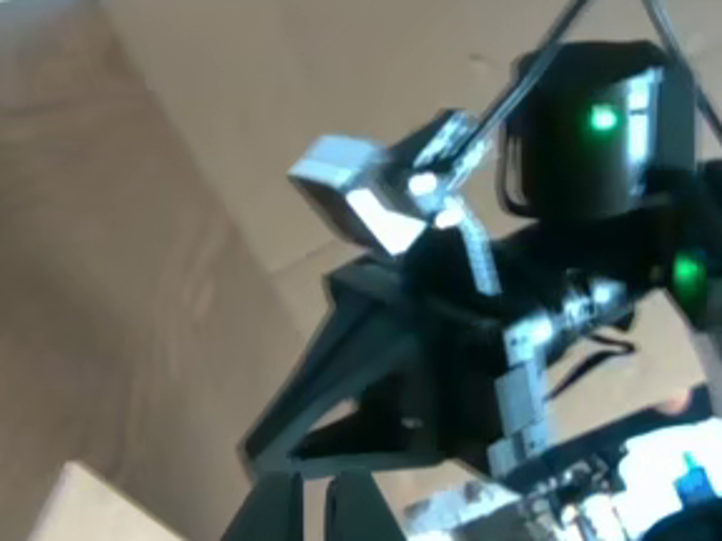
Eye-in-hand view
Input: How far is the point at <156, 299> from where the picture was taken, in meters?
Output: 0.736 m
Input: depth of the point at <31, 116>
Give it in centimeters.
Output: 67.1 cm
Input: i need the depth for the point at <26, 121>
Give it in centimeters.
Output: 65.8 cm
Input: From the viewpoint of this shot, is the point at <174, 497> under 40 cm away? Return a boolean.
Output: false
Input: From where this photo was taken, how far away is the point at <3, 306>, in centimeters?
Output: 52.0 cm
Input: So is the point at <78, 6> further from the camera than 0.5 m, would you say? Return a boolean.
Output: true
